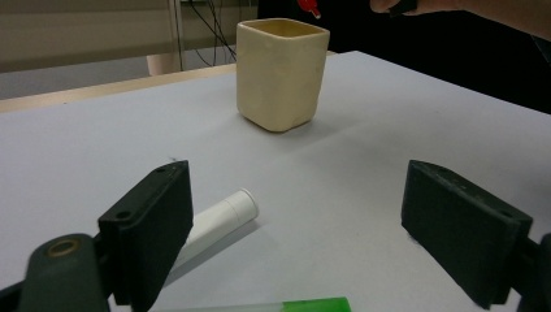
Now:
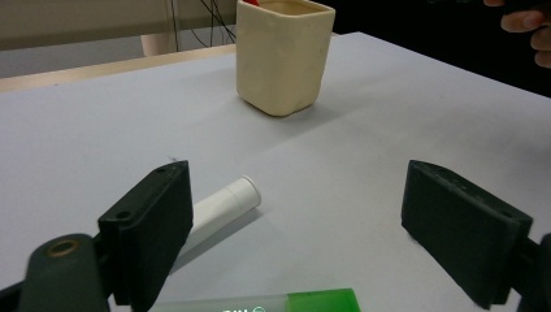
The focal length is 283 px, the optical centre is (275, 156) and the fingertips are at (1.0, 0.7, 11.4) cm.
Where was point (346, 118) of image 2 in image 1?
[343, 134]
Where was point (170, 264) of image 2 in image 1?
[170, 265]
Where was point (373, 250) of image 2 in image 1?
[368, 260]
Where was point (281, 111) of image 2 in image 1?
[279, 126]
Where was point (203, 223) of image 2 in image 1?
[202, 234]
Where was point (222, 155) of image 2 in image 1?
[222, 169]
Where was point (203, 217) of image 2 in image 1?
[202, 229]
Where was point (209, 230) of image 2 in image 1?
[208, 241]
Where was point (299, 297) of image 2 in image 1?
[294, 305]
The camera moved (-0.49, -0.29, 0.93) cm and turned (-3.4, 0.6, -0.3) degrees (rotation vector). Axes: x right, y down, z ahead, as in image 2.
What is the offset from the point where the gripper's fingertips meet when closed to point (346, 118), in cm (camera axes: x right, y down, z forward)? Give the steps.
Same point in image 1: (343, 134)
Lens distortion: small
With the camera's turn undone = (343, 134) rotated by (3.4, -0.6, 0.3) degrees = (340, 117)
Disparity in x = 340 - 346 = -6 px, too small to triangulate
Estimated depth ≈ 34.5 cm
Right of the camera = (x - centre x) · depth / focal length = (346 - 275) · 34.5 / 283 = 8.7 cm
Down from the camera = (y - centre y) · depth / focal length = (118 - 156) · 34.5 / 283 = -4.6 cm
From the fingertips = (right, down, depth) - fingertips = (8.7, -4.6, 34.5) - (1.0, 0.7, 11.4) = (7.7, -5.3, 23.1) cm
If I closed now, would that point be between the fingertips? no
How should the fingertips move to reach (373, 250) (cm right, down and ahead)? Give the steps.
Same point in image 1: (368, 260)
Lens distortion: small
With the camera's turn undone = (368, 260) rotated by (3.4, -0.6, 0.3) degrees = (362, 241)
Disparity in x = 362 - 373 = -11 px
Pixels from centre = 362 - 275 = 87 px
Depth = (focal length · move right - pixels from centre · move ahead) / disparity = (283 · (-0.49) - 87 · 0.93) / (-11) = (-138.67 - 80.91) / (-11) = -219.58 / (-11) = 20.0 cm
Right of the camera = (x - centre x) · depth / focal length = (373 - 275) · 20.0 / 283 = 6.9 cm
Down from the camera = (y - centre y) · depth / focal length = (250 - 156) · 20.0 / 283 = 6.6 cm
From the fingertips = (right, down, depth) - fingertips = (6.9, 6.6, 20.0) - (1.0, 0.7, 11.4) = (5.9, 5.9, 8.6) cm
If I closed now, would that point be between the fingertips? no
